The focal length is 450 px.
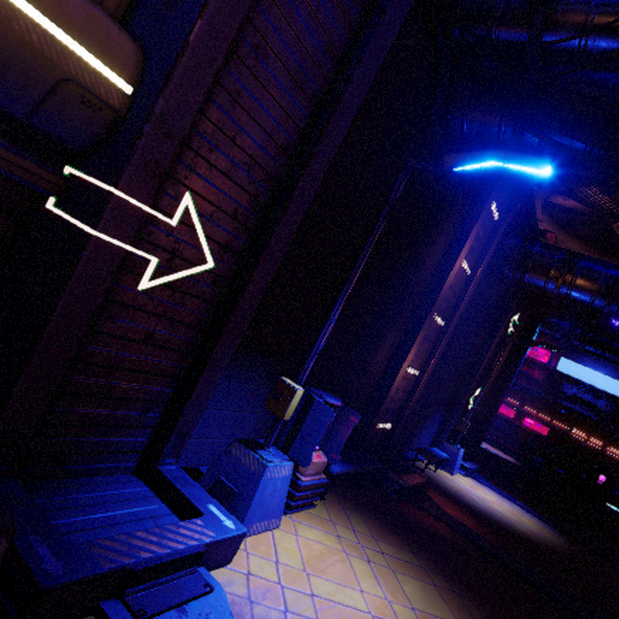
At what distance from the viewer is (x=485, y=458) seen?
26705 millimetres

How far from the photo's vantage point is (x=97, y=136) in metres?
4.38

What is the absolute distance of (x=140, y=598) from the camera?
4.04m

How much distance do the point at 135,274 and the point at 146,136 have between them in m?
1.42

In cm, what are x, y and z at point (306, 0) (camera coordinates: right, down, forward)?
(-2, -346, 523)

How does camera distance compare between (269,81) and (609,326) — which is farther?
(609,326)

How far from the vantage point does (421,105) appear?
26.8 feet

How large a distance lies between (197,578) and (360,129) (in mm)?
6404

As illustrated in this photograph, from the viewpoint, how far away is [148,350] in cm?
539

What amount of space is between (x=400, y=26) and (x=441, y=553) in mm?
9269

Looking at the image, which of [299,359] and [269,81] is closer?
[269,81]

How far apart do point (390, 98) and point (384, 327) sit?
5.08m

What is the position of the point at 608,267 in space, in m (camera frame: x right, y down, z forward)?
(9.28, -1.30, 13.71)

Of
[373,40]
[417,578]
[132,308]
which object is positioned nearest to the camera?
[132,308]

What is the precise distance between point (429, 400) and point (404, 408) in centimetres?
324

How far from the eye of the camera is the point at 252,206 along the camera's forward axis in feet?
19.0

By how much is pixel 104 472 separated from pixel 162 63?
459cm

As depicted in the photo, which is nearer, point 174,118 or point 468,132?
point 174,118

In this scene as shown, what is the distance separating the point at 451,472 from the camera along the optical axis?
16.9 metres

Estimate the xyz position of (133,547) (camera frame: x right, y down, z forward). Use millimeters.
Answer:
(-1638, 2236, 4241)

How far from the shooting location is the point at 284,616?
493 centimetres

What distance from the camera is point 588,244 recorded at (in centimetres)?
1265

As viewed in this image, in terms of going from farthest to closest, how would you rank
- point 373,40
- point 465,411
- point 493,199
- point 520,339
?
point 520,339, point 465,411, point 493,199, point 373,40
